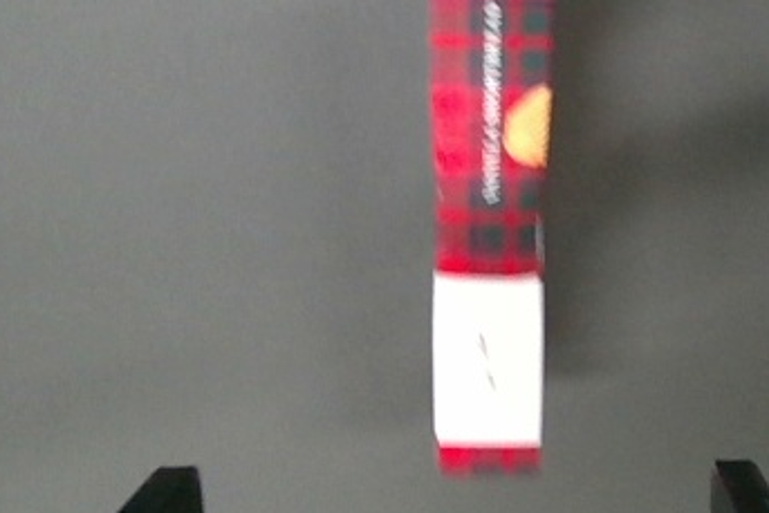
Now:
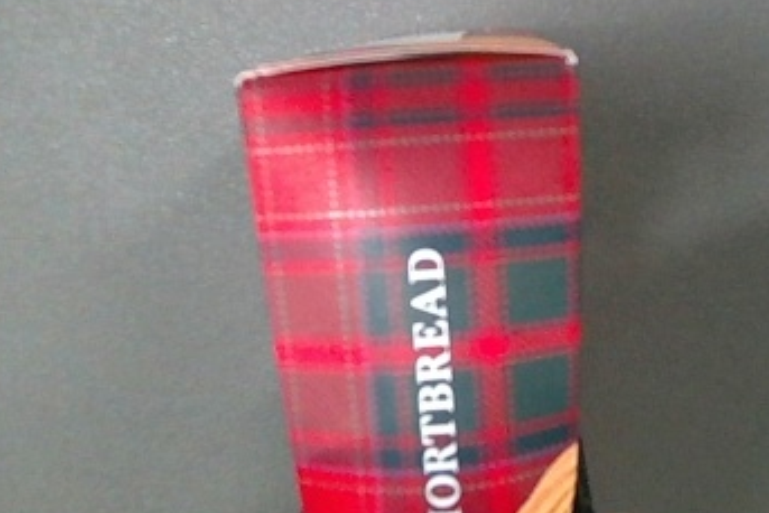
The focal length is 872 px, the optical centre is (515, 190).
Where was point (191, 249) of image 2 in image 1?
[351, 12]
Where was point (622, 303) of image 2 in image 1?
[581, 69]
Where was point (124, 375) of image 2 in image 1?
[307, 78]
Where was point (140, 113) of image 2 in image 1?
out of view
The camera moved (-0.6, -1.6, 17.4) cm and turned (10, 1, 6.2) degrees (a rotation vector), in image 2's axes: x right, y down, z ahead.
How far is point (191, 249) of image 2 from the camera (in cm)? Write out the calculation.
Match in image 1: (351, 12)
Lens distortion: small
Corrected for the turn = (351, 12) rotated by (-10, -1, -6.2) degrees = (328, 185)
Parallax in x = 328 − 191 = 137 px
Pixels from centre = 328 − 515 = -187 px
Depth = (focal length × move right − pixels from centre × move ahead) / parallax = (872 × (-0.6) − (-187) × 17.4) / 137 = (-523.2 − (-3253.8)) / 137 = 2730.6 / 137 = 19.9 cm
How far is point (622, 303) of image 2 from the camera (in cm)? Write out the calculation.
Match in image 1: (581, 69)
Lens distortion: small
Corrected for the turn = (581, 69) rotated by (-10, -1, -6.2) degrees = (560, 216)
Parallax in y = 216 − 303 = -87 px
Pixels from centre = 216 − 190 = 26 px
Depth = (focal length × move down − pixels from centre × move ahead) / parallax = (872 × (-1.6) − 26 × 17.4) / (-87) = (-1395.2 − 452.4) / (-87) = -1847.6 / (-87) = 21.2 cm
